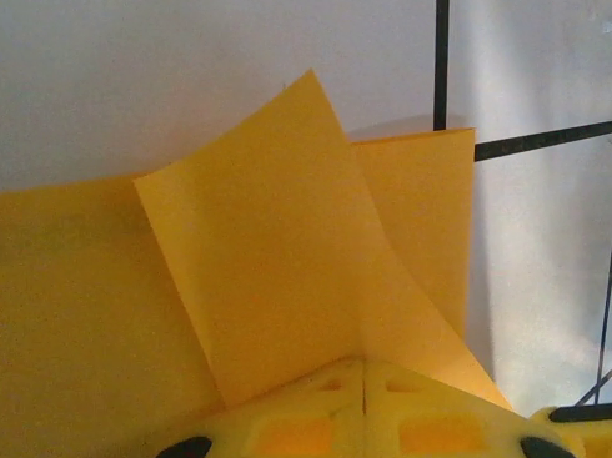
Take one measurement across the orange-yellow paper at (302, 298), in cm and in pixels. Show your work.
Physical size ≈ 3.7 cm
Edges: (206, 355), (391, 247)
Size in pixels = √((391 - 206)² + (355 - 247)²) = 214 px
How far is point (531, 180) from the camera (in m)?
0.127
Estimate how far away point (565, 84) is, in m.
0.130
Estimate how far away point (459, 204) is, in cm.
10.5
